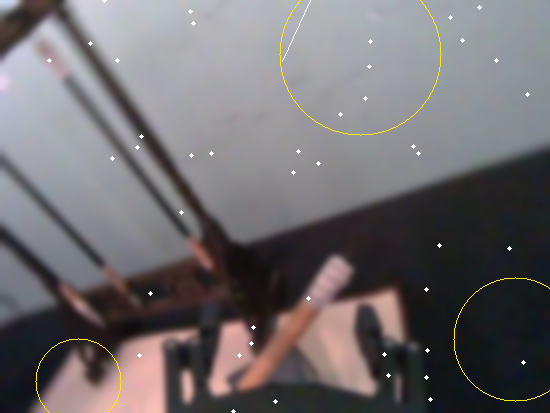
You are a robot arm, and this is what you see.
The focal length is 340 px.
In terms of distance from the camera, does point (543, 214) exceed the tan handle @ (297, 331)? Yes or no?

yes

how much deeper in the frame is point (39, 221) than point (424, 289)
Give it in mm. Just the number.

296

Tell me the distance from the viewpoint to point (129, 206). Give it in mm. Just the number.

541

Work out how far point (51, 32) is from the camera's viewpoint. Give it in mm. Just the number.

398

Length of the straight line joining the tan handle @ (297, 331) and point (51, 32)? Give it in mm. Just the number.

442

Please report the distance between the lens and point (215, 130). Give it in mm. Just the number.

432

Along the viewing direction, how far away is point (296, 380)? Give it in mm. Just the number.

238

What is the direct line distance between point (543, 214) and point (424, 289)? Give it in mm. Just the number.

126

